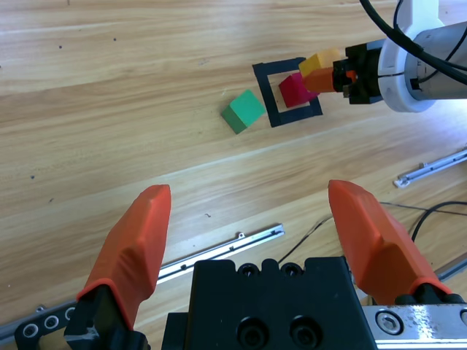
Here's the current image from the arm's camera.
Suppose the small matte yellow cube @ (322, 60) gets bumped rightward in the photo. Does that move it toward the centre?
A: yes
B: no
B
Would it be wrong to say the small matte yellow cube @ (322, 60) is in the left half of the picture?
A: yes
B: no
A
